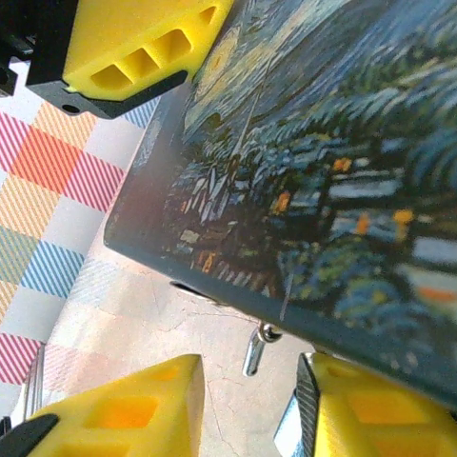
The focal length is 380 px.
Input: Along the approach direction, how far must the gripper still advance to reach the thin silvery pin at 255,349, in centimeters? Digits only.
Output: 5.2
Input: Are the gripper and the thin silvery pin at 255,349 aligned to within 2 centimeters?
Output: no
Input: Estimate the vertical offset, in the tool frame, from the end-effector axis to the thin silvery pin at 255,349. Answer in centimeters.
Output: down 4.3
